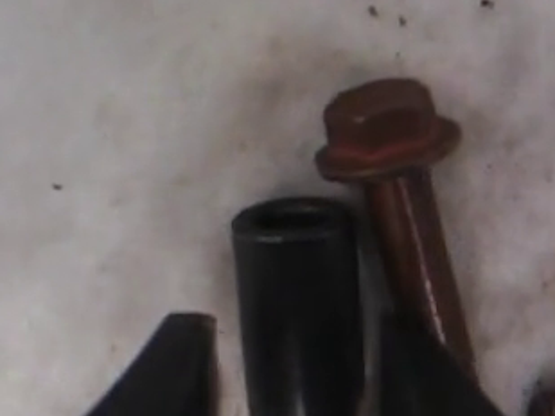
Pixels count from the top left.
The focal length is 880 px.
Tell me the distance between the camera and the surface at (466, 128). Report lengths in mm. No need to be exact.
132 mm.
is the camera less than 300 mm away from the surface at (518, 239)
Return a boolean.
True
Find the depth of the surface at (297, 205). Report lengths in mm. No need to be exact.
129 mm.
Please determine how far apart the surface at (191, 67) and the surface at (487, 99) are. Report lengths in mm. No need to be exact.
44 mm.
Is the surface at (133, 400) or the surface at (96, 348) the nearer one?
The surface at (133, 400).
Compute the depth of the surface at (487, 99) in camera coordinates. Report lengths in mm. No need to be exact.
131 mm.
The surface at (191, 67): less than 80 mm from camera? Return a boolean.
False
